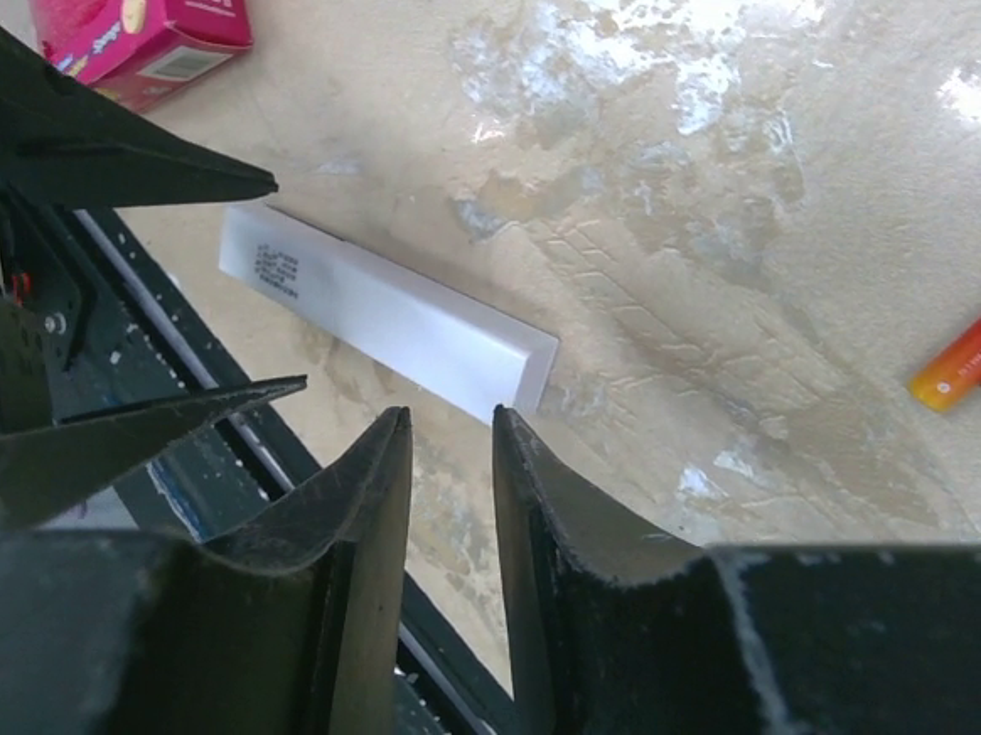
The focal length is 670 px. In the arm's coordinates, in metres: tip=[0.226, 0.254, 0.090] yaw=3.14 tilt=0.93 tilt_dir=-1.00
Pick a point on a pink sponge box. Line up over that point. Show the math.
Pink sponge box: pixel (135, 5)
Where the gripper would land: (598, 368)
Gap right in the image ≈ -0.178 m
Gap up in the image ≈ 0.134 m
Image right, in the arm's axes = (cos(yaw), sin(yaw)) = (cos(3.14), sin(3.14)) = (-1.000, 0.002)
Image up, in the arm's axes = (-sin(yaw), cos(yaw)) = (-0.002, -1.000)
Move = gap right * image right + gap up * image up = -0.178 * (-1.000, 0.002) + 0.134 * (-0.002, -1.000) = (0.178, -0.134) m
Goal = tip + move = (0.226, 0.254) + (0.178, -0.134) = (0.404, 0.120) m
Distance to move = sqrt(0.178^2 + (-0.134)^2) = 0.223 m
Already lined up (within 0.02 m)? 0.223 >= 0.02, so no
